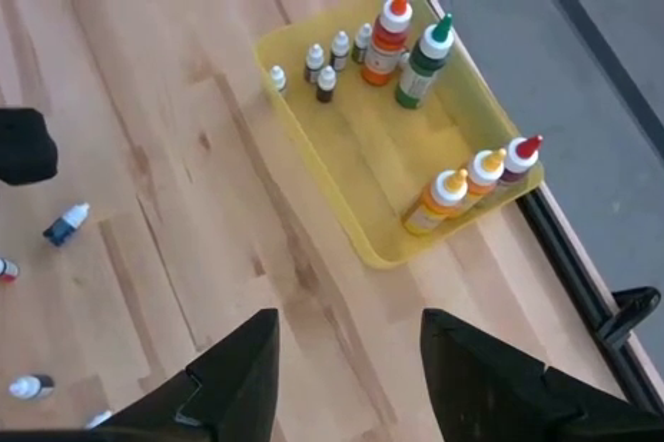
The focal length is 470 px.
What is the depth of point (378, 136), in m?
0.50
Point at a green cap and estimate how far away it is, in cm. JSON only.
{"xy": [442, 27], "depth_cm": 41.3}
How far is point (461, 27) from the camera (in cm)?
160.1
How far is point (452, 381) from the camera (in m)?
0.10
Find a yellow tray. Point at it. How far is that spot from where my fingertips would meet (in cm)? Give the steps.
Where the fingertips would meet: at (359, 332), depth ≈ 10.9 cm
Yellow tray: at (377, 148), depth ≈ 49.7 cm
Ahead = object depth - fingertip depth = 49.7 - 10.9 = 38.8 cm
Right of the fingertips ≈ 5.7 cm
Down from the fingertips ≈ -13.1 cm
Straight-line distance = √(ahead² + right² + down²) = √(38.8² + 5.7² + (-13.1)²) = 41.3 cm
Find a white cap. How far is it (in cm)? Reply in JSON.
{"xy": [328, 76], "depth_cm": 46.9}
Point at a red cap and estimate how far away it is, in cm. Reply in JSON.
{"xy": [528, 145], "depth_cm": 39.3}
